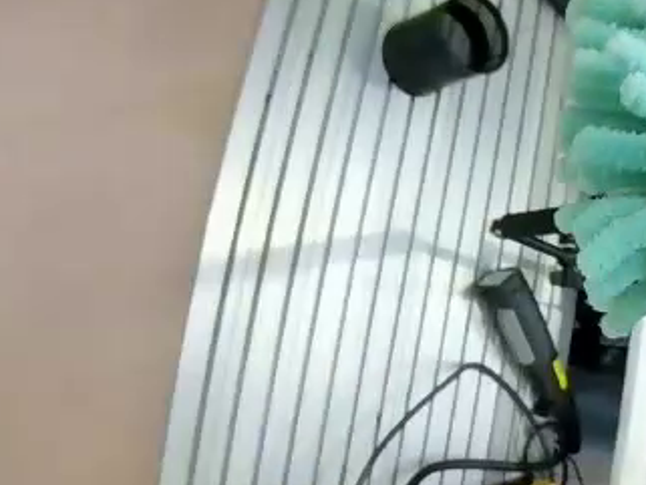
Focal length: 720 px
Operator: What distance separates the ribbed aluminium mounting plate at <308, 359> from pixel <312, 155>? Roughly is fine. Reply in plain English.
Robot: It comes to 15 centimeters.
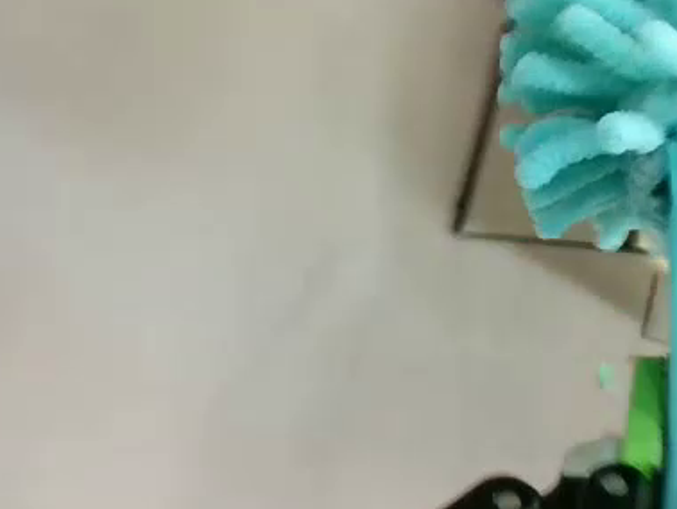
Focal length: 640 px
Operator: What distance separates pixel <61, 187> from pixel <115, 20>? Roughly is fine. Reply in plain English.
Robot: It comes to 10 centimeters.
